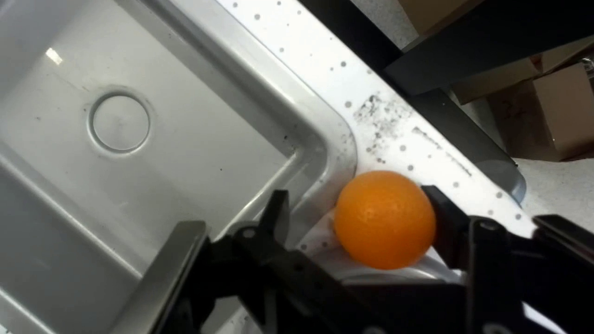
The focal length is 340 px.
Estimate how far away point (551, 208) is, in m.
0.78
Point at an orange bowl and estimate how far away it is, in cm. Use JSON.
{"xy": [384, 220], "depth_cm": 13.6}
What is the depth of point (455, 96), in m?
0.72
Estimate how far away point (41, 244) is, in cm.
20.2
